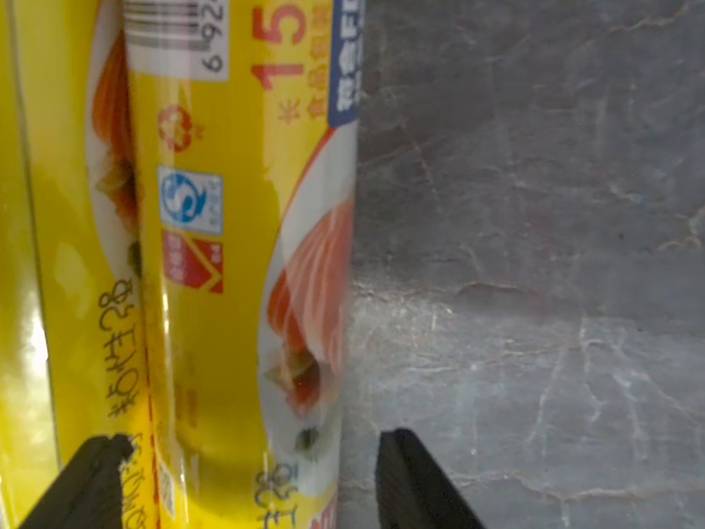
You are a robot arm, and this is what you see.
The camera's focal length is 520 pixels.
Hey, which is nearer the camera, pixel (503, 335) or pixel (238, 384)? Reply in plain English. Depth-wise, of pixel (503, 335) and pixel (238, 384), the nearer is pixel (238, 384).
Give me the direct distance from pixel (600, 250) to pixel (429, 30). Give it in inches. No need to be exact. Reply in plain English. Pixel (429, 30) lies at a distance from pixel (600, 250) of about 2 inches.
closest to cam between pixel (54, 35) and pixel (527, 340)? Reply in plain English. Of pixel (54, 35) and pixel (527, 340), the camera is closer to pixel (54, 35).
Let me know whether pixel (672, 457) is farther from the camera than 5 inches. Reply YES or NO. YES
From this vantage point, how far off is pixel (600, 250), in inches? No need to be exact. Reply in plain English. Pixel (600, 250) is at a depth of 5 inches.
